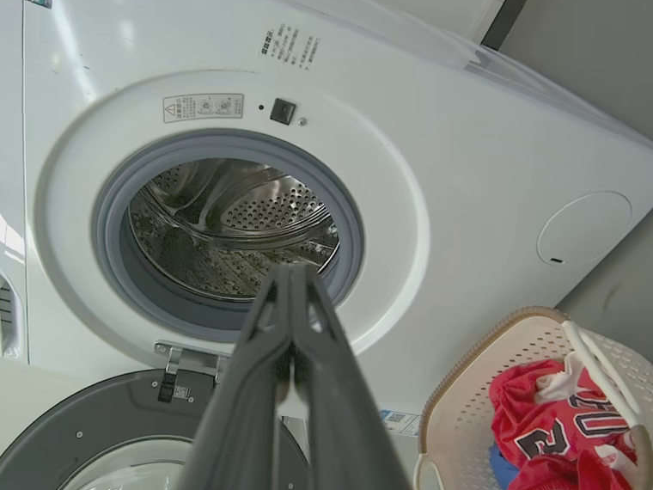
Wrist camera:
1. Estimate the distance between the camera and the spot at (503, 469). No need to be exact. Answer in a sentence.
The depth is 23 in.
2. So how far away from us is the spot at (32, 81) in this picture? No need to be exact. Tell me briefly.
About 15 in from the camera.
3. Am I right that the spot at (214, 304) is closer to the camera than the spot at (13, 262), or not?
Nope
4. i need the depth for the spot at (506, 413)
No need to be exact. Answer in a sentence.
I'd say 23 in.
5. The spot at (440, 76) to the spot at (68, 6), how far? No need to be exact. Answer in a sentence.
That's roughly 13 in.
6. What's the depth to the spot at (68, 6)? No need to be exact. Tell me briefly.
Depth: 13 in.
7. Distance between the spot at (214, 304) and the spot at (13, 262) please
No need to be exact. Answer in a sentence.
It comes to 11 in.
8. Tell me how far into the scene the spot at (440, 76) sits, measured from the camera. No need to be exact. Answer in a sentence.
Its depth is about 16 in.
